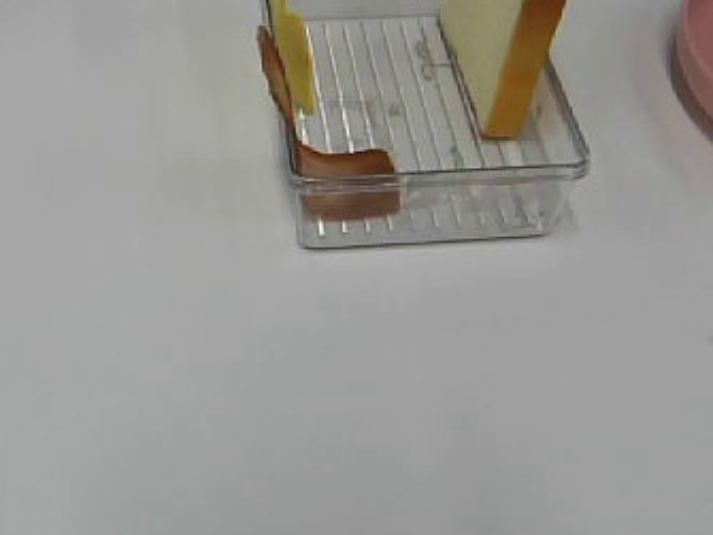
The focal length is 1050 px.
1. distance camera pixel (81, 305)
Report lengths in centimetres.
The range from the camera to pixel (81, 305) is 44.9 cm.
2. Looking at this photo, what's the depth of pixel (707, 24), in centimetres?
From the lens, pixel (707, 24) is about 60.2 cm away.
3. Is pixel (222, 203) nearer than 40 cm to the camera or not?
no
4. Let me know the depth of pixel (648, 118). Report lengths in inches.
In this image, the depth of pixel (648, 118) is roughly 22.2 in.
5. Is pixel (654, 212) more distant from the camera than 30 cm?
yes
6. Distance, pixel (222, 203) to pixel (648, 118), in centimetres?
Measured in 3D, the distance from pixel (222, 203) to pixel (648, 118) is 23.1 cm.
